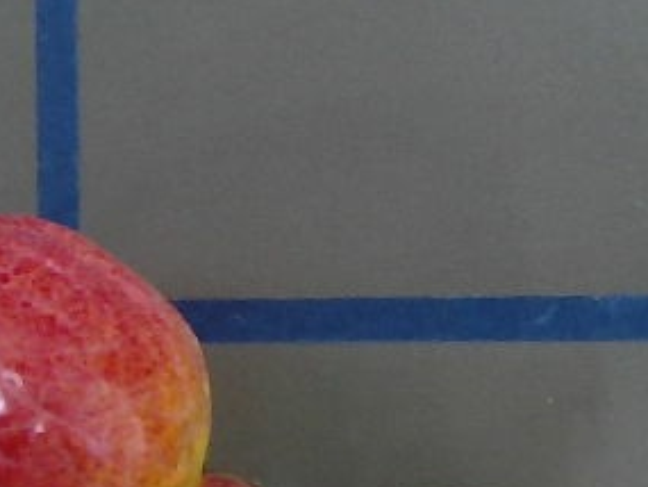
What's the camera's distance to point [280, 469]? No need to be exact. -> 237 mm.
Camera distance of point [28, 128]? No need to be exact. -> 249 mm.
Camera-to-point [526, 101] range? No need to be exact. -> 229 mm.
100 mm — is point [169, 124] closer than that to the camera? -> No.
Camera distance of point [353, 3]? No need to be exact. -> 236 mm.
what is distance of point [351, 351] to the camera
No need to be exact. -> 235 mm.
What distance separates point [526, 101] from point [351, 351]? No need to be exact. -> 68 mm.
I'd like the distance from the camera to point [67, 171]. No need to be exact. -> 247 mm.
